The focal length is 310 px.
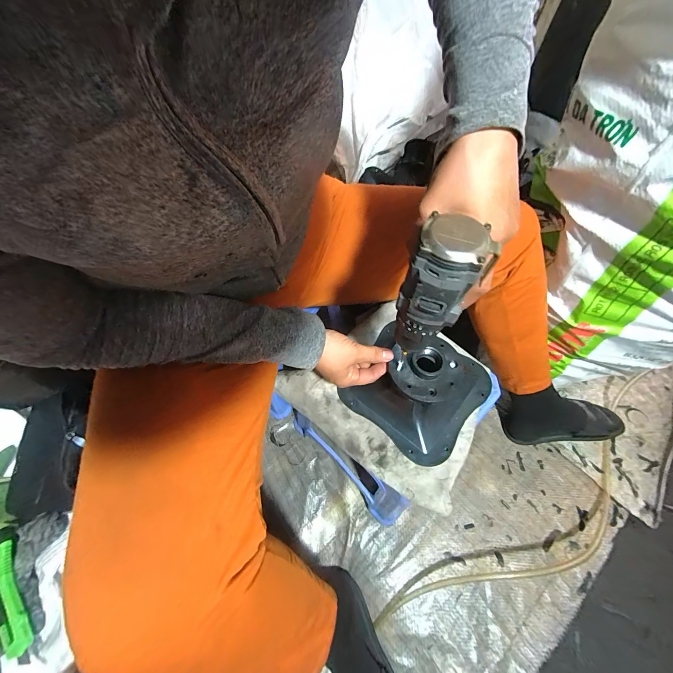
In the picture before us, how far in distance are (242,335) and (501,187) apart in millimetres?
268

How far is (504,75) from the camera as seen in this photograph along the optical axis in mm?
218

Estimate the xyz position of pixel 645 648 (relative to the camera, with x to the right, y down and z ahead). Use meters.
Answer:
(0.543, 0.549, 0.537)

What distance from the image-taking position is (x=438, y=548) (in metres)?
0.578

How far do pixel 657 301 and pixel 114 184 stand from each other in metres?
0.661

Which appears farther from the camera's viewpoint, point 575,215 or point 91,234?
point 575,215

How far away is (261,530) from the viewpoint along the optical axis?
0.291 m

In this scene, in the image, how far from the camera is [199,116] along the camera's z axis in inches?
6.91

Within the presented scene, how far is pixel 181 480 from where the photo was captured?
25.1 centimetres

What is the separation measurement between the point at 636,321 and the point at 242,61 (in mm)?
650

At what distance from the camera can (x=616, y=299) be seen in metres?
0.484

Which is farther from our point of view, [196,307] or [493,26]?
[196,307]

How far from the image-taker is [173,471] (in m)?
0.251

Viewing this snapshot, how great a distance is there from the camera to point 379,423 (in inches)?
17.15

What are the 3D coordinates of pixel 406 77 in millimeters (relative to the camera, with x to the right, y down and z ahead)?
(205, -757, 893)

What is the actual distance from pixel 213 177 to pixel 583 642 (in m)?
0.896

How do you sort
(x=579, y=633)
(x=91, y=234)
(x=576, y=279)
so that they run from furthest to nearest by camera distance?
(x=579, y=633) → (x=576, y=279) → (x=91, y=234)

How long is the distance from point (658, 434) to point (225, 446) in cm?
92.5

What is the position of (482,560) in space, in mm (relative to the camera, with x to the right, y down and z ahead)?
(273, 417, 569)

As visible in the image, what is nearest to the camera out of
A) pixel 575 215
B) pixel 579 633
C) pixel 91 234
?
pixel 91 234

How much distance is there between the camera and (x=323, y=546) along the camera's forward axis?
0.578 m

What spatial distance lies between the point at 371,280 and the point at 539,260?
264 mm

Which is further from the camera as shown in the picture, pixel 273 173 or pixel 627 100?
pixel 627 100
